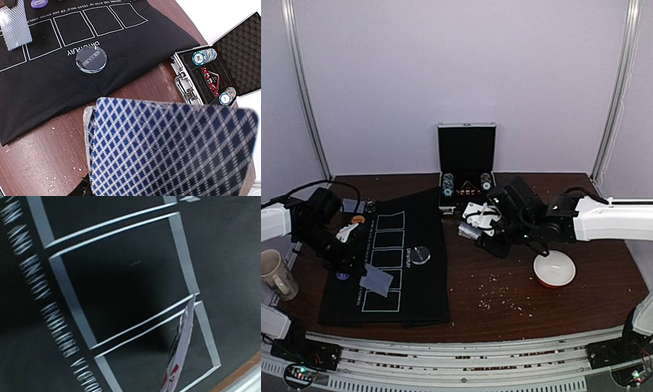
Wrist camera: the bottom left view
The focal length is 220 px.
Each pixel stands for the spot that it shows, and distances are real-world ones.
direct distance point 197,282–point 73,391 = 13.3cm
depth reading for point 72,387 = 15.1cm
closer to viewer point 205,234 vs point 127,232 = Point 127,232
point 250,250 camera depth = 18.9cm
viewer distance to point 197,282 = 17.5cm
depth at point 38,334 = 13.7cm
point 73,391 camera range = 15.2cm
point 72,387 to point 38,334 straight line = 4.9cm
